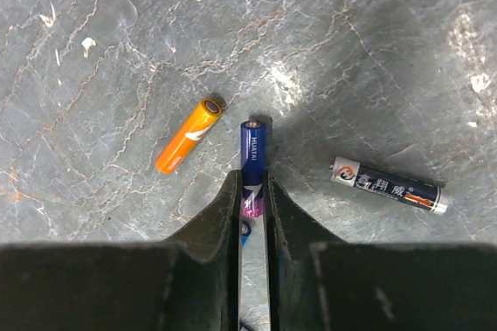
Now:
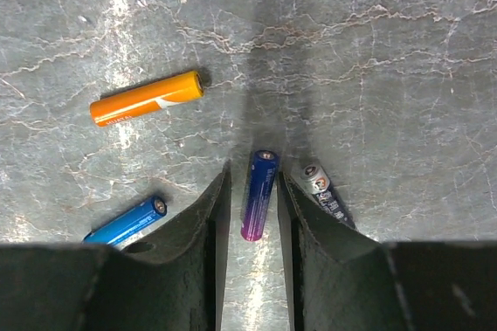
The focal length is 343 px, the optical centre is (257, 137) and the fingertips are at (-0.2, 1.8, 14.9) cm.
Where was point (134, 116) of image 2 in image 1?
[183, 156]
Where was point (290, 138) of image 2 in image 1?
[318, 119]
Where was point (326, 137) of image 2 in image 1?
[353, 102]
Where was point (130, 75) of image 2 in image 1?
[172, 125]
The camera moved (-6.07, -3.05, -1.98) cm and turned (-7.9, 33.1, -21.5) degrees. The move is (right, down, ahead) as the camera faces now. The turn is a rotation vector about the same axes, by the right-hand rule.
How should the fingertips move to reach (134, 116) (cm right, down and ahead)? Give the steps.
In image 1: (183, 156)
Lens distortion: small
With the camera's turn undone = (183, 156) rotated by (7.9, -33.1, 21.5) degrees = (-77, 19)
Disparity in x = -77 − 134 = -211 px
Pixels from centre = -77 − 257 = -334 px
Depth = (focal length × move right − pixels from centre × move ahead) / disparity = (343 × (-6.07) − (-334) × (-1.98)) / (-211) = (-2082.01 − 661.32) / (-211) = -2743.33 / (-211) = 13.0 cm
Right of the camera = (x − centre x) × depth / focal length = (134 − 257) × 13.0 / 343 = -4.7 cm
Down from the camera = (y − centre y) × depth / focal length = (116 − 137) × 13.0 / 343 = -0.8 cm
Offset = (right, down, depth) − fingertips = (-4.7, -0.8, 13.0) − (-0.2, 1.8, 14.9) = (-4.5, -2.6, -1.9) cm
Between the fingers? no
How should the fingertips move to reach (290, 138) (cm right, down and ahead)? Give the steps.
In image 1: (318, 119)
Lens distortion: small
With the camera's turn undone = (318, 119) rotated by (7.9, -33.1, 21.5) degrees = (128, 54)
Disparity in x = 128 − 290 = -162 px
Pixels from centre = 128 − 257 = -129 px
Depth = (focal length × move right − pixels from centre × move ahead) / disparity = (343 × (-6.07) − (-129) × (-1.98)) / (-162) = (-2082.01 − 255.42) / (-162) = -2337.43 / (-162) = 14.4 cm
Right of the camera = (x − centre x) × depth / focal length = (290 − 257) × 14.4 / 343 = 1.4 cm
Down from the camera = (y − centre y) × depth / focal length = (138 − 137) × 14.4 / 343 = 0.0 cm
Offset = (right, down, depth) − fingertips = (1.4, 0.0, 14.4) − (-0.2, 1.8, 14.9) = (1.6, -1.8, -0.5) cm
Between the fingers? maybe
